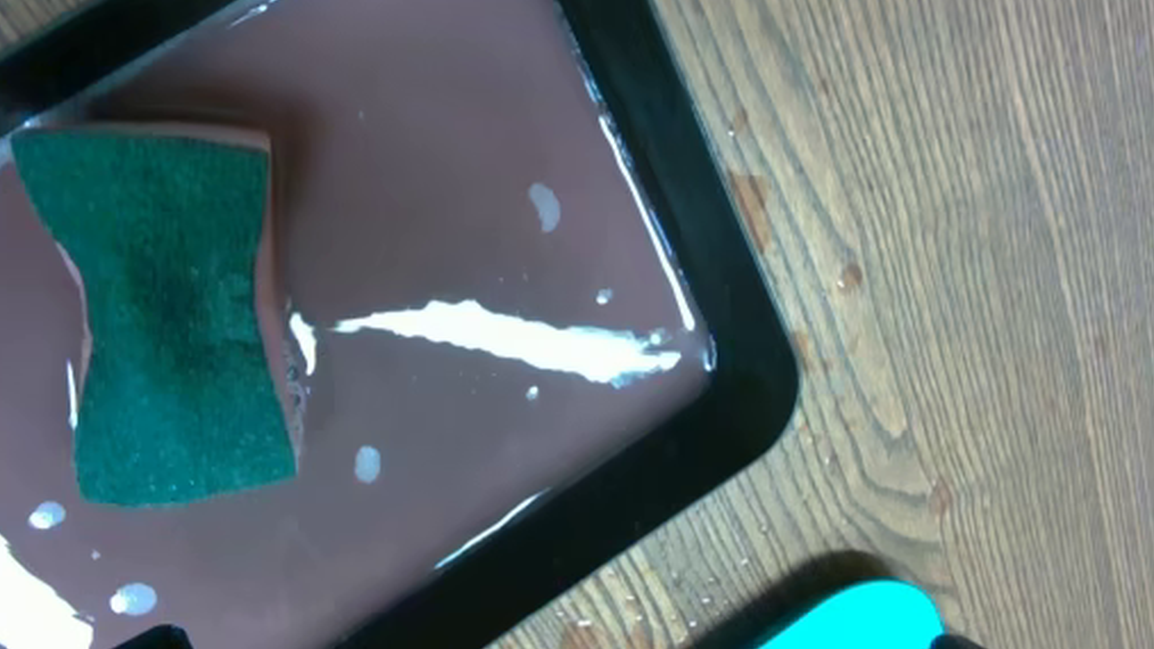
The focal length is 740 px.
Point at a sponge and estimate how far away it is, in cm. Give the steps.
Position in the image: (151, 199)
Endpoints: (138, 131), (171, 505)
Apparent span = √((171 − 138)² + (505 − 131)²) = 375 px
Real span ≈ 9.1 cm
Depth = focal length × real span ÷ apparent span = 740 × 9.1 ÷ 375 = 18.0 cm
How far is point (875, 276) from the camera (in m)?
0.274
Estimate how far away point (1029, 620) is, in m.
0.376
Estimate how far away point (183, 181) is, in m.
0.168
